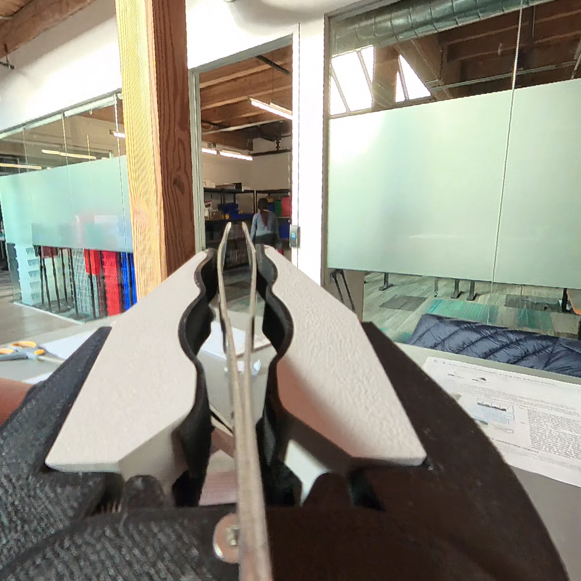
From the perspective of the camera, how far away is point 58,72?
11.346 ft

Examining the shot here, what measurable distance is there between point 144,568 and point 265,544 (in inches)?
0.63

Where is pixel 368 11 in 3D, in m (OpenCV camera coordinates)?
(0.425, -1.598, 2.149)

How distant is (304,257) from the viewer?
2485mm

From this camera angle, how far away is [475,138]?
6.488ft

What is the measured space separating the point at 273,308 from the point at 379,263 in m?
2.28

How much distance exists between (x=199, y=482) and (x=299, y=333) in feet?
1.09

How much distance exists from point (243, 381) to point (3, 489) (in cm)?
5.9

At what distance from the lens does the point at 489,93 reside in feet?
6.30

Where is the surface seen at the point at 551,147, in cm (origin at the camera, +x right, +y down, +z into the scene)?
(116.6, -65.5, 185.0)

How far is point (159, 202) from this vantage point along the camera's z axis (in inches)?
47.36

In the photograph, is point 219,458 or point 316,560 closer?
point 316,560

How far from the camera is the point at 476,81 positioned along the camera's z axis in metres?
1.95

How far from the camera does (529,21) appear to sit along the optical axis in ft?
12.69

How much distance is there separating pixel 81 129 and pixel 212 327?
380.6 cm

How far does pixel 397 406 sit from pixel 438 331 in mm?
1077

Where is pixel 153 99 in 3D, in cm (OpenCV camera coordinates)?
(-45.4, -62.3, 113.6)

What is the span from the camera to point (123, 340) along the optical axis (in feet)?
0.28

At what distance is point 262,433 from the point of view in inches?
16.11
